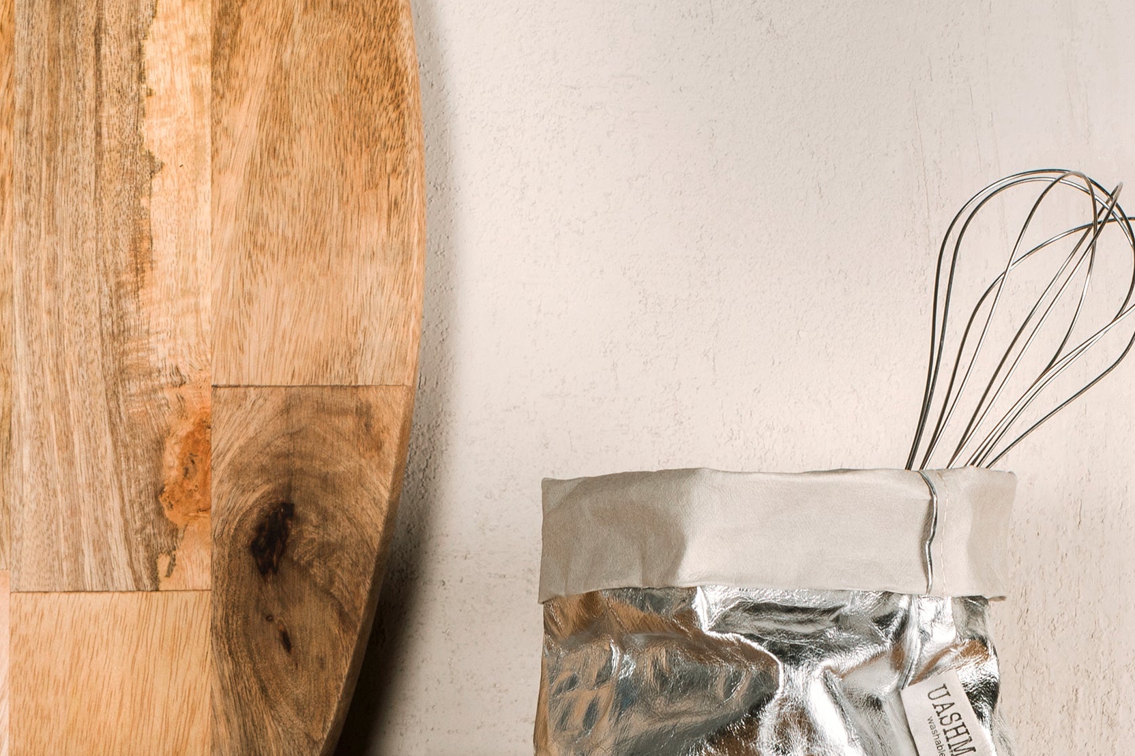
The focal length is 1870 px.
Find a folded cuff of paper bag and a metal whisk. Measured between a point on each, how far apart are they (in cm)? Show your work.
Folded cuff of paper bag: at (780, 529), depth ≈ 56.0 cm
Metal whisk: at (1041, 324), depth ≈ 70.5 cm
Offset across the image ≈ 13.6 cm
Depth offset = 70.5 - 56.0 = 14.5 cm
Total distance = √(offset across the image² + depth offset²) = √(13.6² + 14.5²) = 19.9 cm
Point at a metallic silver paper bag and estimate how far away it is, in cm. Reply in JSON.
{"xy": [777, 710], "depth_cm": 55.6}
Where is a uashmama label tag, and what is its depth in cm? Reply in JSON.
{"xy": [951, 746], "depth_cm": 55.8}
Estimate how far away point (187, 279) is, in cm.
68.5
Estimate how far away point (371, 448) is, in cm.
68.4
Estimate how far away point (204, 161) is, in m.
0.688
